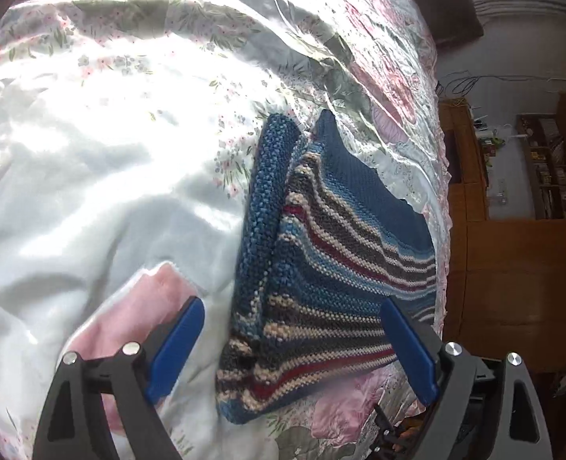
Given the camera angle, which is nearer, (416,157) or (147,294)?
(147,294)

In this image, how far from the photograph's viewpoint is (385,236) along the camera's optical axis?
0.308 meters

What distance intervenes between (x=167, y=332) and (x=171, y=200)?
73mm

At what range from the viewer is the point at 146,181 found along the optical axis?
0.376 ft

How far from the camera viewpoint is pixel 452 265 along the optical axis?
1.523 meters

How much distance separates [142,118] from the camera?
0.363 ft

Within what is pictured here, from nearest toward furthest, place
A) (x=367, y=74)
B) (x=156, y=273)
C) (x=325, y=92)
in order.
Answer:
(x=156, y=273)
(x=325, y=92)
(x=367, y=74)

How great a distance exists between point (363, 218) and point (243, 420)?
22.7 cm

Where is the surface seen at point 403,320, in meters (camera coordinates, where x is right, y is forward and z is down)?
(0.049, 0.087, 0.037)

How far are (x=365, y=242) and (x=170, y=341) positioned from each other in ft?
0.739

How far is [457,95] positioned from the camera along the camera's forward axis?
1.578 meters

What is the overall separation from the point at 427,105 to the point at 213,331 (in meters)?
0.954

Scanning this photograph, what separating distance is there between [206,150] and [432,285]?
1.715 feet

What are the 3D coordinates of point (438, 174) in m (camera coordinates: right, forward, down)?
(0.512, 0.680, -0.189)

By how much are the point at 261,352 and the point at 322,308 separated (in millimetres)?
73

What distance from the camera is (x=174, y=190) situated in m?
0.128

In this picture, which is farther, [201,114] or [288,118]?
[288,118]

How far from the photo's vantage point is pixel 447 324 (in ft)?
4.698

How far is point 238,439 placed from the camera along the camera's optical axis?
129 mm

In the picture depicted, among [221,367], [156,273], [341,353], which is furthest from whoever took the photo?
[341,353]

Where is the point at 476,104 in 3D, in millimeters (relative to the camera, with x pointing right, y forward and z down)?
(1855, 1584, -1244)

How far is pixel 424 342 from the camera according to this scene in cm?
7.1

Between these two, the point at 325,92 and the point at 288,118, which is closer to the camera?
the point at 288,118
